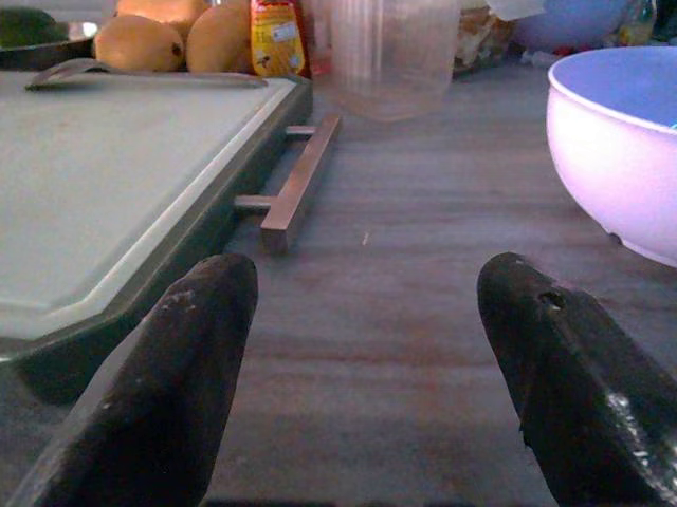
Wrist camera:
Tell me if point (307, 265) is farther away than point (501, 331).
Yes.
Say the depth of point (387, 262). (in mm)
175
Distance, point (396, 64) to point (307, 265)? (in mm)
183
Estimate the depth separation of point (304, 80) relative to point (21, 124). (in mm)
77
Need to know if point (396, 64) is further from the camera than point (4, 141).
Yes.
